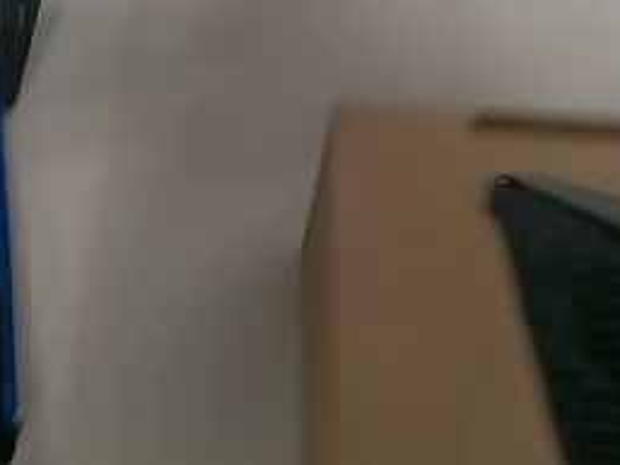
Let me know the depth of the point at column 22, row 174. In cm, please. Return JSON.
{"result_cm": 23}
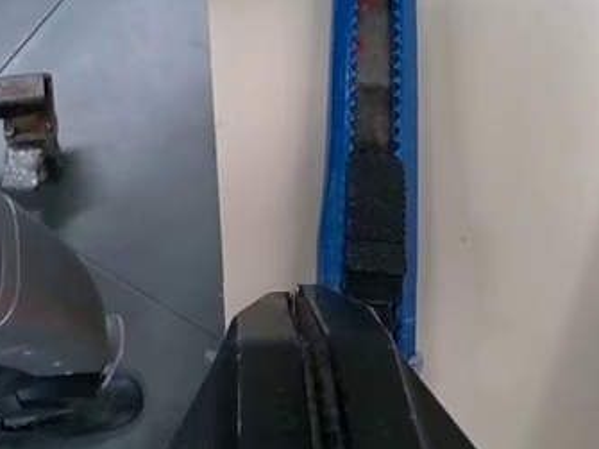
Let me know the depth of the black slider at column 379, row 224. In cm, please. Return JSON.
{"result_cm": 12}
